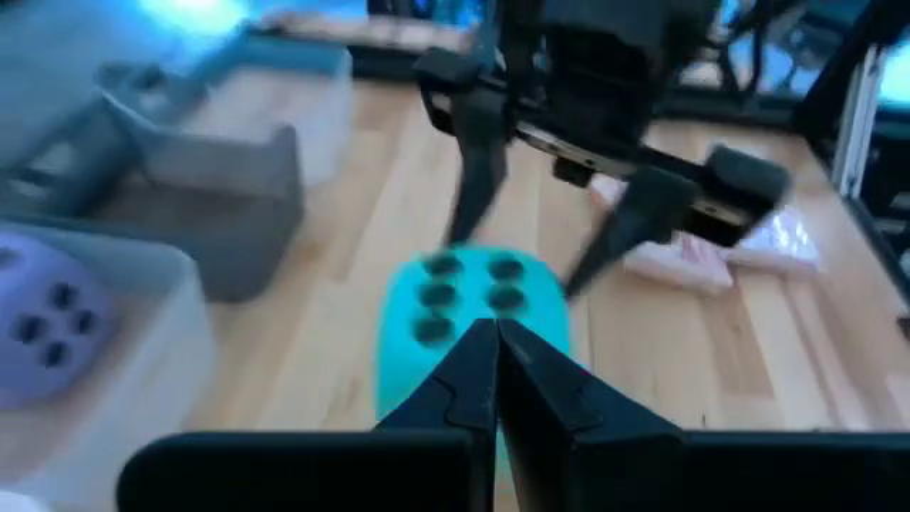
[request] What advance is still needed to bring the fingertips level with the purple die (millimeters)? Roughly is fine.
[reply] 156
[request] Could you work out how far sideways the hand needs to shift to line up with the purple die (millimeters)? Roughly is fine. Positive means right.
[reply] -257
